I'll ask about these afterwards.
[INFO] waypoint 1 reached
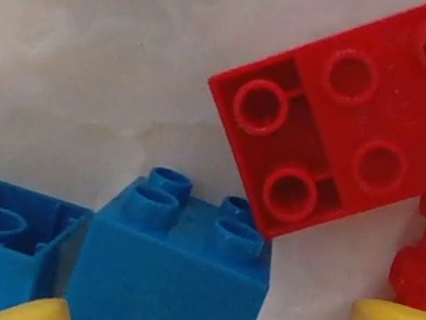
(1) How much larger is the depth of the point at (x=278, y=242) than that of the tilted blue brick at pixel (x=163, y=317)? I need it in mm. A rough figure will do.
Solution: 28 mm
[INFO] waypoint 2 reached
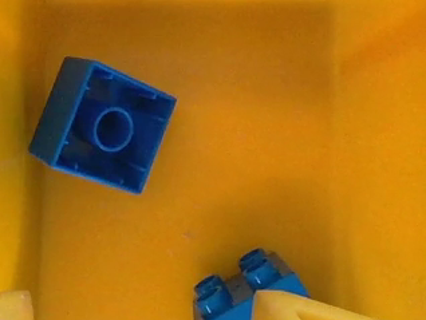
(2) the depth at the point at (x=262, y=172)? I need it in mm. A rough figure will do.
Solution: 178 mm
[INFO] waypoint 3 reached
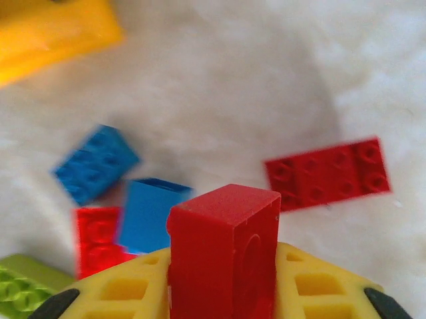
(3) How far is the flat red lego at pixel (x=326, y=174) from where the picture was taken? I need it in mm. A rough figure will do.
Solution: 142 mm
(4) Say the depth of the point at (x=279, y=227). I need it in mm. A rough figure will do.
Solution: 167 mm
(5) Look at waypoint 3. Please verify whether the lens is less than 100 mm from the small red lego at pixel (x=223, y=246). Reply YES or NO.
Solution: YES
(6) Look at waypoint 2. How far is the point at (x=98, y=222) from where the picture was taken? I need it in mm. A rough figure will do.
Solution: 175 mm
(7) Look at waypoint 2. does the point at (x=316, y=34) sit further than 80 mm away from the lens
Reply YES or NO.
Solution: YES
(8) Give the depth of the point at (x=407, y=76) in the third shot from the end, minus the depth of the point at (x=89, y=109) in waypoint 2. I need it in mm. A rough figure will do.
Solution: -51 mm
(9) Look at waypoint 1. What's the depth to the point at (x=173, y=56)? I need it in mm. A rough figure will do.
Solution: 123 mm
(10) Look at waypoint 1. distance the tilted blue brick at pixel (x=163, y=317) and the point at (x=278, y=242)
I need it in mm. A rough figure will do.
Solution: 37 mm
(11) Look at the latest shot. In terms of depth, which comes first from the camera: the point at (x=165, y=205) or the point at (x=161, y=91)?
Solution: The point at (x=165, y=205)
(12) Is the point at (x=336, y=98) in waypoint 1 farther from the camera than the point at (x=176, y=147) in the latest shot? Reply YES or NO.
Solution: NO
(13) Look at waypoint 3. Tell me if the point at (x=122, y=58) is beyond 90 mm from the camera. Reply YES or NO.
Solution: YES
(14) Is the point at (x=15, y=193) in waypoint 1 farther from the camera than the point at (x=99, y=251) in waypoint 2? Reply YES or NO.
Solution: NO
